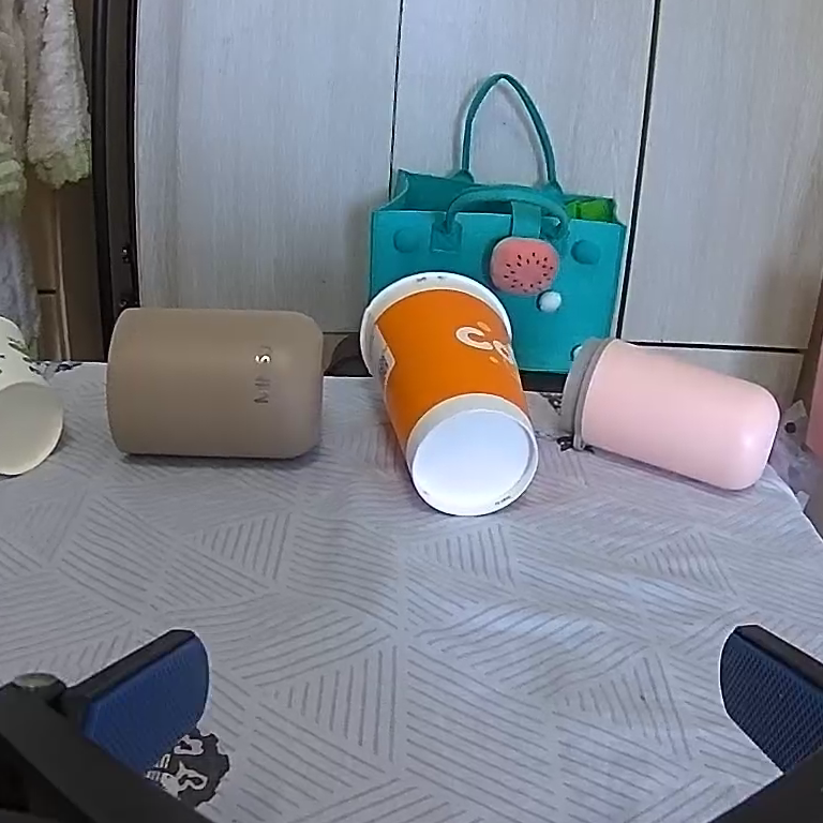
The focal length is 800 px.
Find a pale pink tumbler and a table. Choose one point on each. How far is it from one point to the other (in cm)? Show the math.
Pale pink tumbler: pixel (673, 410), depth ≈ 40.7 cm
Table: pixel (560, 567), depth ≈ 34.1 cm
Difference in the image plane ≈ 9.9 cm
Depth difference = 40.7 − 34.1 = 6.6 cm
Straight-line distance = √(difference in the image plane² + depth difference²) = √(9.9² + 6.6²) = 11.9 cm
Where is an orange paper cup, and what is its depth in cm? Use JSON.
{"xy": [453, 394], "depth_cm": 35.7}
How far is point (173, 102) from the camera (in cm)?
92.3
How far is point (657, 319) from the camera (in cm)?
116.3
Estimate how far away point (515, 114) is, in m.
0.98
